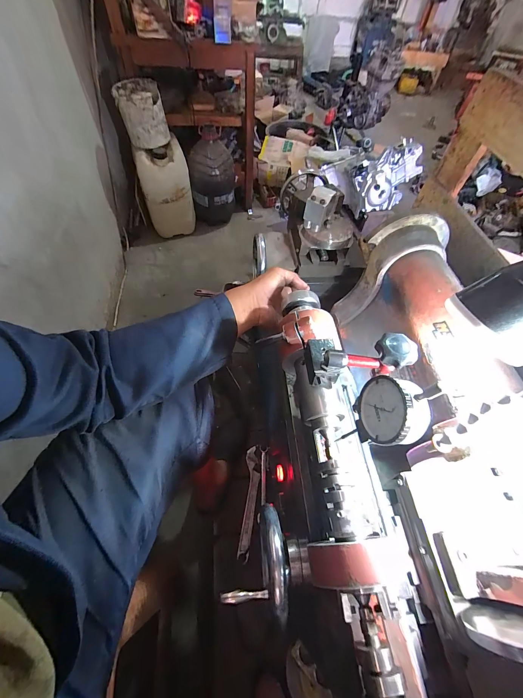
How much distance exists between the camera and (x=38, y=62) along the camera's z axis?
104.4 centimetres

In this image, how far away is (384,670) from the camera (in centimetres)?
21.3

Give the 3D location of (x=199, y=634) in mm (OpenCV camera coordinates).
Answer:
(-159, 735, 724)

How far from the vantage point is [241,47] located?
3.952 feet

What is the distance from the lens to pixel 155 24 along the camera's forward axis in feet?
3.684

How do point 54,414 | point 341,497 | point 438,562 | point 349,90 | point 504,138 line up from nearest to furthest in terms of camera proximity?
1. point 341,497
2. point 54,414
3. point 438,562
4. point 504,138
5. point 349,90

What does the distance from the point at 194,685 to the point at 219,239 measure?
172.0cm

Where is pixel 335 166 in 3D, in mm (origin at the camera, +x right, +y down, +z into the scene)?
(404, -995, 1536)

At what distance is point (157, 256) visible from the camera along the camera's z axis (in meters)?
1.537

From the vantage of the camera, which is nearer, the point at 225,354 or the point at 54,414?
the point at 54,414

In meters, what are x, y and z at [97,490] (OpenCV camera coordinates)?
(-0.209, 0.180, 0.357)

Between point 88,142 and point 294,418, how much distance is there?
160.5cm

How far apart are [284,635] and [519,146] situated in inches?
45.95

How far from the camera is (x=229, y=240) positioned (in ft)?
5.335

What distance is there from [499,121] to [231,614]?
1315 mm

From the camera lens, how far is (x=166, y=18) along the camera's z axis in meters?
1.114

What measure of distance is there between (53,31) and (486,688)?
1.883m

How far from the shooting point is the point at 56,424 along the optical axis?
1.017 ft

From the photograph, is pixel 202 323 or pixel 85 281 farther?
pixel 85 281

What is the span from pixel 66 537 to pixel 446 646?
454 millimetres

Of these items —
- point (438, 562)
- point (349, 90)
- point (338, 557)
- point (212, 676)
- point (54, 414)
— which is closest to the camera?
point (338, 557)

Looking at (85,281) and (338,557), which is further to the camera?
(85,281)

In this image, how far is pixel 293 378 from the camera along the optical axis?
548 mm
